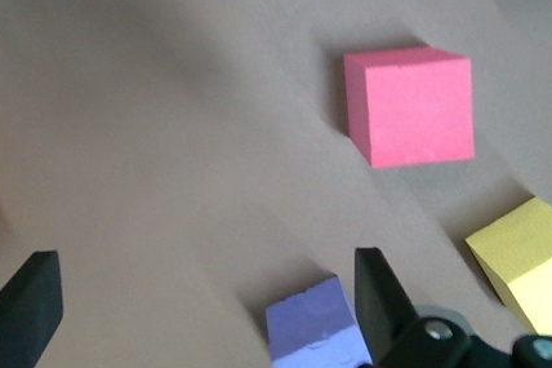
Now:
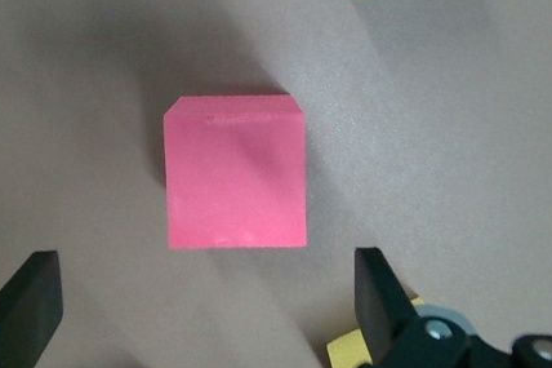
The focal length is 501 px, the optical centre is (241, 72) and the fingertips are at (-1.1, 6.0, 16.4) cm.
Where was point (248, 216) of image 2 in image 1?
[430, 139]
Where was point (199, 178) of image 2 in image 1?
[393, 114]
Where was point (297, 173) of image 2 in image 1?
[465, 105]
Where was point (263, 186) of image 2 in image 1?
[440, 116]
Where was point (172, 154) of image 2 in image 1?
[373, 97]
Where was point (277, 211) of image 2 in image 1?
[452, 133]
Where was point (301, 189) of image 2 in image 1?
[468, 116]
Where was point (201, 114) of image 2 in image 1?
[393, 65]
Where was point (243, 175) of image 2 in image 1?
[425, 109]
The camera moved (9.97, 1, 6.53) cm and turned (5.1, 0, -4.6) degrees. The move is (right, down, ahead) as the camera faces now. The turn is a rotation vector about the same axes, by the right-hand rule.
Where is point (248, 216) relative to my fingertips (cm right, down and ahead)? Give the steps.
In image 1: (430, 139)
Lens distortion: small
Corrected for the turn = (430, 139) rotated by (-5.1, 0, 4.6) degrees = (425, 200)
Disparity in x = 425 - 248 = 177 px
Pixels from centre = 425 - 241 = 184 px
Depth = (focal length × move right - pixels from centre × move ahead) / disparity = (501 × 9.97 - 184 × 6.53) / 177 = (4994.97 - 1201.52) / 177 = 3793.45 / 177 = 21.4 cm
Right of the camera = (x - centre x) × depth / focal length = (248 - 241) × 21.4 / 501 = 0.3 cm
Down from the camera = (y - centre y) × depth / focal length = (216 - 72) × 21.4 / 501 = 6.2 cm
Offset = (right, down, depth) - fingertips = (0.3, 6.2, 21.4) - (-1.1, 6.0, 16.4) = (1.4, 0.2, 5.0) cm
Between the fingers? no
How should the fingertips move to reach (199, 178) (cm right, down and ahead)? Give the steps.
In image 1: (393, 114)
Lens distortion: small
Corrected for the turn = (393, 114) rotated by (-5.1, 0, 4.6) degrees = (389, 172)
Disparity in x = 389 - 199 = 190 px
Pixels from centre = 389 - 241 = 148 px
Depth = (focal length × move right - pixels from centre × move ahead) / disparity = (501 × 9.97 - 148 × 6.53) / 190 = (4994.97 - 966.44) / 190 = 4028.53 / 190 = 21.2 cm
Right of the camera = (x - centre x) × depth / focal length = (199 - 241) × 21.2 / 501 = -1.8 cm
Down from the camera = (y - centre y) × depth / focal length = (178 - 72) × 21.2 / 501 = 4.5 cm
Offset = (right, down, depth) - fingertips = (-1.8, 4.5, 21.2) - (-1.1, 6.0, 16.4) = (-0.7, -1.5, 4.8) cm
Between the fingers? no
